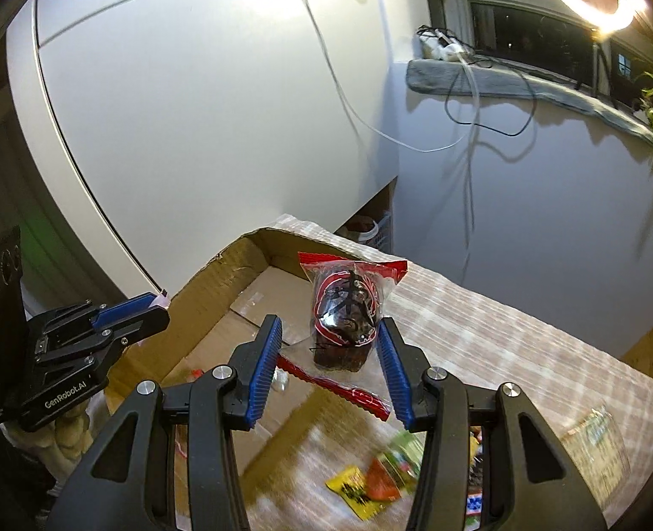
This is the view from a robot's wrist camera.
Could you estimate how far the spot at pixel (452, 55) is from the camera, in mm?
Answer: About 399 millimeters.
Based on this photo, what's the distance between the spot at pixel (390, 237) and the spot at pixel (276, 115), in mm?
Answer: About 596 millimeters.
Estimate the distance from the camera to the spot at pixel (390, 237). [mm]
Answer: About 845 millimeters.
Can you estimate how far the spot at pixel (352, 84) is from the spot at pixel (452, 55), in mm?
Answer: About 265 millimeters.
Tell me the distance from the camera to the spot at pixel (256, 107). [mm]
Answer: About 307 millimeters.
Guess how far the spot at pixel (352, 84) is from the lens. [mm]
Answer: About 417 millimeters.
